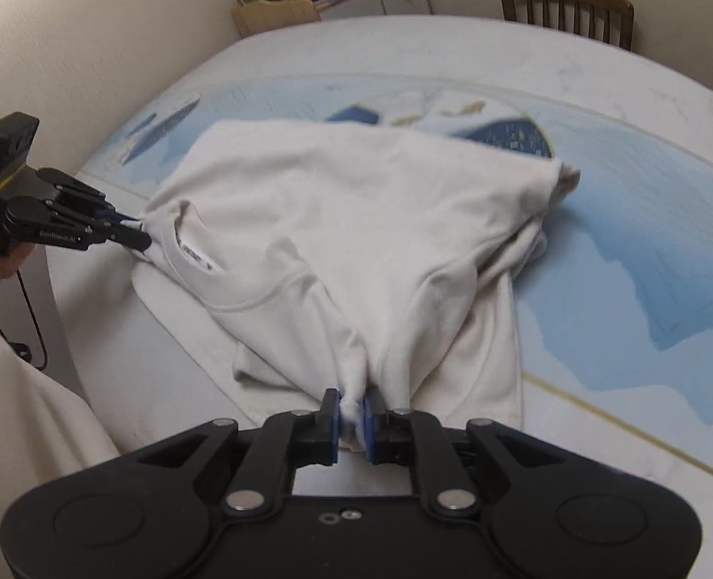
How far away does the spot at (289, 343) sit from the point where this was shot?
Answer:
183 mm
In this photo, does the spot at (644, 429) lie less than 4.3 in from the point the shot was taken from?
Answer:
No
